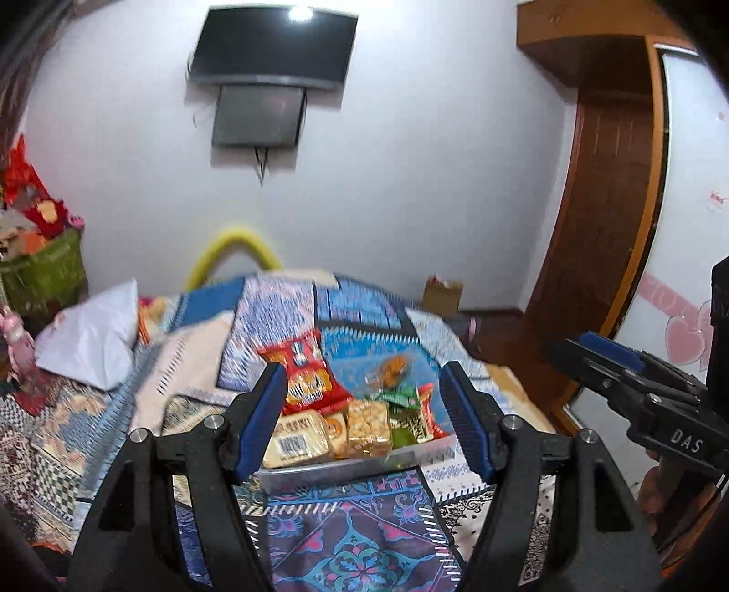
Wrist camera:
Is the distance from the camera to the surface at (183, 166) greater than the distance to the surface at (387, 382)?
yes

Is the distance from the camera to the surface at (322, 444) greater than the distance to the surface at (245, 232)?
no

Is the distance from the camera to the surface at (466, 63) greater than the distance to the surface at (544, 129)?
no

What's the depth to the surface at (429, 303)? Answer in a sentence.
The photo places the surface at (429, 303) at a depth of 145.5 centimetres.

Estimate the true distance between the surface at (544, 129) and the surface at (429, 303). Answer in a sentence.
The Euclidean distance from the surface at (544, 129) to the surface at (429, 303) measures 154.1 centimetres.

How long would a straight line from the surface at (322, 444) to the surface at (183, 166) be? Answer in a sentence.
Between the surface at (322, 444) and the surface at (183, 166), the distance is 132.9 centimetres.

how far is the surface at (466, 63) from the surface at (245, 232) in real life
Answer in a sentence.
The real-world distance between the surface at (245, 232) and the surface at (466, 63) is approximately 154.0 centimetres.

